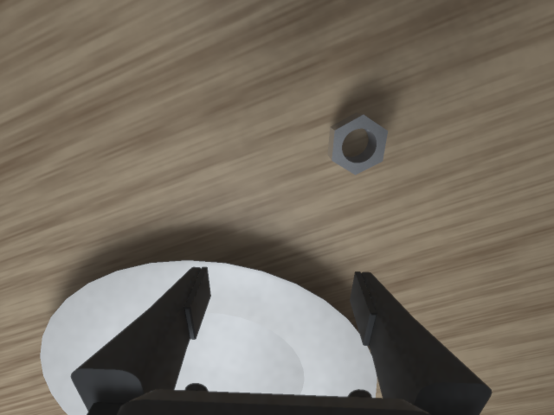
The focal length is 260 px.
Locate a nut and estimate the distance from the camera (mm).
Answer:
(370,151), 136 mm

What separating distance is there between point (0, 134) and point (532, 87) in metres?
0.28

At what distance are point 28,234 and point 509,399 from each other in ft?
1.31

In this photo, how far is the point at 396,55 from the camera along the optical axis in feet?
0.41

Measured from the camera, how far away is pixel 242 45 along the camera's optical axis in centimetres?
12.4

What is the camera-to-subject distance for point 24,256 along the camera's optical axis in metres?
0.18

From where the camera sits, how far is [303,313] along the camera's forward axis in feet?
0.57

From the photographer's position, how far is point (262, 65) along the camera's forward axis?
127mm

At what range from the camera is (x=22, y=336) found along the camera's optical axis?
20.8 centimetres

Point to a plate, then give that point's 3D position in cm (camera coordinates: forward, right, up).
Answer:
(232, 341), at (20.1, -3.4, -10.3)

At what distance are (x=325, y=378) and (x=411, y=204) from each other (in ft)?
0.50

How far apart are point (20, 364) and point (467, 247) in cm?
36.0

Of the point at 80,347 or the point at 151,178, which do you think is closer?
the point at 151,178

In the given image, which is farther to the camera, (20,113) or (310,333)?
(310,333)

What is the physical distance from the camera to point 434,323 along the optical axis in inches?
7.68

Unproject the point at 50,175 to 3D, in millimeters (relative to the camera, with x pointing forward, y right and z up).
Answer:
(152, -132, 18)

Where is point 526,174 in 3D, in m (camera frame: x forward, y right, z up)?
(0.147, 0.141, 0.019)

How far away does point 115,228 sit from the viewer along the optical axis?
6.54 inches

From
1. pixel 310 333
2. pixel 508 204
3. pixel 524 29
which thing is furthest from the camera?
pixel 310 333
